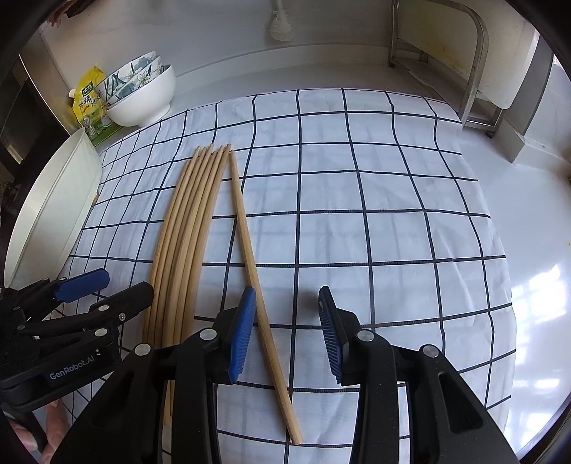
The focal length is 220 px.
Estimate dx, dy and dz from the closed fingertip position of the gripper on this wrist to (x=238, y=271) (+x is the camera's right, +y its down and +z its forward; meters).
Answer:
(-0.034, -0.018, 0.015)

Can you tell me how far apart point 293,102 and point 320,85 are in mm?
106

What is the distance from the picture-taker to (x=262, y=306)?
13.1cm

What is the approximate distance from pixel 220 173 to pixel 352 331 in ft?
0.54

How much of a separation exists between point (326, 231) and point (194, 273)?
0.10 m

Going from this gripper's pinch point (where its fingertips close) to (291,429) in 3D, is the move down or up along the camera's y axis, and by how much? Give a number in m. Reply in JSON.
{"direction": "down", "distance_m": 0.072}

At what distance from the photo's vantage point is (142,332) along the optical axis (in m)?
0.13

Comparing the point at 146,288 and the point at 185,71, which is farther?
the point at 185,71

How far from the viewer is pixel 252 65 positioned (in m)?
0.29

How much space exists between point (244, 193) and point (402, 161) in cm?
13.8

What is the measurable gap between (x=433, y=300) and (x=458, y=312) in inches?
0.88

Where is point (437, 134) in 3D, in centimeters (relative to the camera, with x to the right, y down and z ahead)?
(15.5, -11.2, 16.6)

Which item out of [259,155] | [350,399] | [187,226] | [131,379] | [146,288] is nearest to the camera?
[131,379]

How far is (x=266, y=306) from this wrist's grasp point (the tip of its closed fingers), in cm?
1.4

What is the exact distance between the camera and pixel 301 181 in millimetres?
168

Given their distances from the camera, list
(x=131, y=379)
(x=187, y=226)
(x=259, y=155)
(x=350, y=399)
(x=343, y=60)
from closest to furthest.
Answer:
(x=131, y=379) < (x=350, y=399) < (x=187, y=226) < (x=259, y=155) < (x=343, y=60)

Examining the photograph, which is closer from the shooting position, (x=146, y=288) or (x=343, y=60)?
(x=146, y=288)

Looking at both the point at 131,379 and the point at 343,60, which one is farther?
the point at 343,60

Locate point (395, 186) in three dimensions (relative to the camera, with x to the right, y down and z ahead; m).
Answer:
(0.085, -0.045, 0.154)

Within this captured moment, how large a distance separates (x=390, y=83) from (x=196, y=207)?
1.059ft

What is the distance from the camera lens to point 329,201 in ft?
0.51

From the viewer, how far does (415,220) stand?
13.8cm

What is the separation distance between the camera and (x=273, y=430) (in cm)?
9.6

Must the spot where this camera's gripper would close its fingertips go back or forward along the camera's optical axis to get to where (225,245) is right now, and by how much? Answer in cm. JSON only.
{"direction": "forward", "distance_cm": 2.5}

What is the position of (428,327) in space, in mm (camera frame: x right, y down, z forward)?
(87, 52, 108)

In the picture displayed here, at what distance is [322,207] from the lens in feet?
0.51

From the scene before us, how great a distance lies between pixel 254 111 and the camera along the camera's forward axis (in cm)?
20.1
